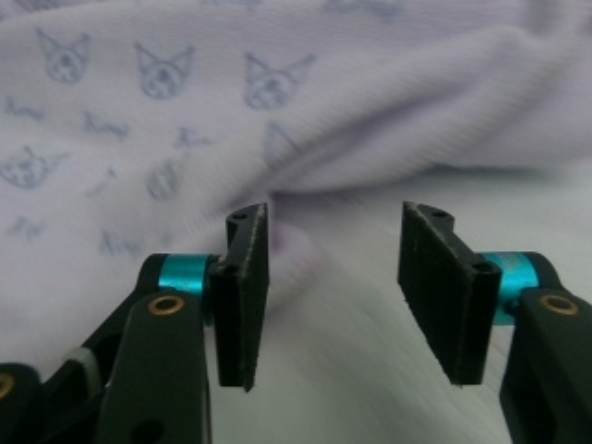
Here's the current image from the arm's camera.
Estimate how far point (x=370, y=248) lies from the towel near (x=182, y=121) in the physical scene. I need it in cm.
around 8.9 centimetres
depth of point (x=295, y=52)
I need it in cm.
around 13.7 centimetres
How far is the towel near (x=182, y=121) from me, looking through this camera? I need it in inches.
around 6.2 inches
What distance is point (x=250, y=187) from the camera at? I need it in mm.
around 124 millimetres
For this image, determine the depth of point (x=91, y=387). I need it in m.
around 0.061 metres
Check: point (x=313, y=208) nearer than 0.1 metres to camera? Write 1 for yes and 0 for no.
0
